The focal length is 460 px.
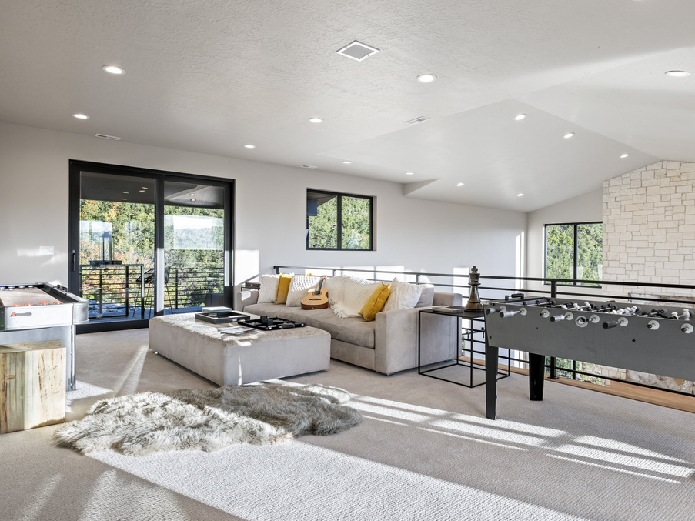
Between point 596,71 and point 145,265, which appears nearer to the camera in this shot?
point 596,71

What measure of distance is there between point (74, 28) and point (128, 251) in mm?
3499

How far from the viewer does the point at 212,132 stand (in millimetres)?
5487

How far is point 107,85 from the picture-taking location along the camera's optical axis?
398 centimetres

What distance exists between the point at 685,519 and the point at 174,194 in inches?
246

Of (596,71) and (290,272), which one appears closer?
(596,71)

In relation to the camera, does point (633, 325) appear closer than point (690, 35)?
Yes

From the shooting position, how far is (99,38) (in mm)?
3101

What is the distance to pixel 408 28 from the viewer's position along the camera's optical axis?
284 centimetres

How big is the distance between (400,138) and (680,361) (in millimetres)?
4734

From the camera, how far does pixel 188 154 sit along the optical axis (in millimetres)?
6472

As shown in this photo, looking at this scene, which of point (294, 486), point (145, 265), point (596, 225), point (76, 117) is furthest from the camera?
point (596, 225)

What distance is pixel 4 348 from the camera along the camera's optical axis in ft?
9.39

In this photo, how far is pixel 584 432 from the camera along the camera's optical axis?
265 cm

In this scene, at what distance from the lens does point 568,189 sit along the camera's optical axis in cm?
951

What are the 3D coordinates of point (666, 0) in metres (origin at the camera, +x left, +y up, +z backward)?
(-1.69, 1.37, -2.38)

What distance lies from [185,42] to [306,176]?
14.8ft

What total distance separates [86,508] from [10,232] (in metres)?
4.45

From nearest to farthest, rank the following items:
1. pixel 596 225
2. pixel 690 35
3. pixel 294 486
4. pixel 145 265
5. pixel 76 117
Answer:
pixel 294 486 < pixel 690 35 < pixel 76 117 < pixel 145 265 < pixel 596 225

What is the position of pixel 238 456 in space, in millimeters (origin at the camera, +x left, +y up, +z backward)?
(552, -994, -2356)

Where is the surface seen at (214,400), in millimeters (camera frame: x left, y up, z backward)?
(883, -931, -3097)

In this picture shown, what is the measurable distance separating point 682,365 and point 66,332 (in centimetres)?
378

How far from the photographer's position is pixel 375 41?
3.04 meters
